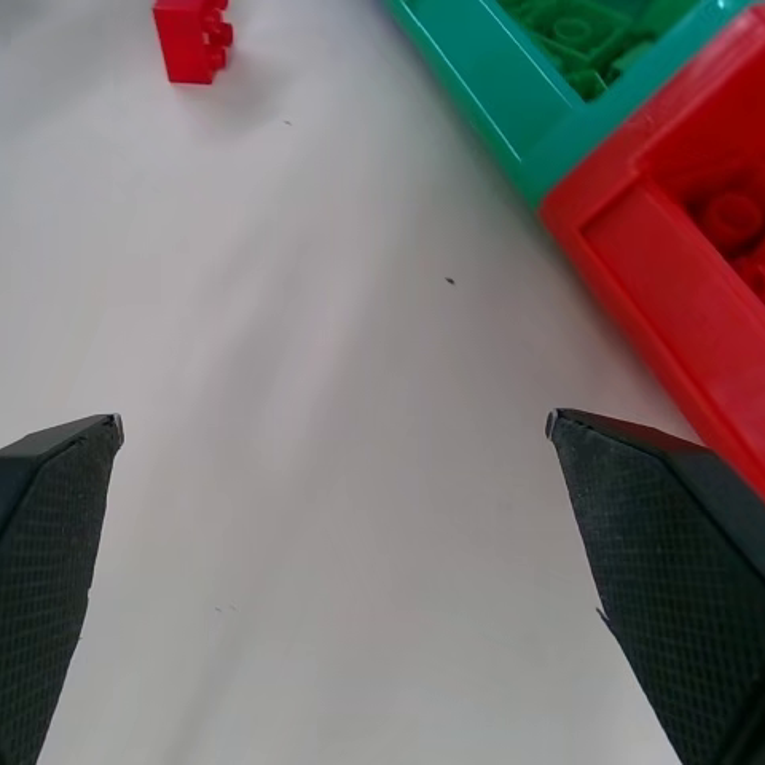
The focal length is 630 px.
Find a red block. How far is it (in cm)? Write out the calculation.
Location: (195, 35)
Endpoints: (161, 42), (231, 42)
Size in pixels = 231 − 161 = 70 px
Real size ≈ 3.0 cm
Distance = focal length × real size / size in pixels = 630 × 3.0 / 70 = 27.0 cm
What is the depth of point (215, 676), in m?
0.157
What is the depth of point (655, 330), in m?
0.175
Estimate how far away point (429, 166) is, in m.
0.242
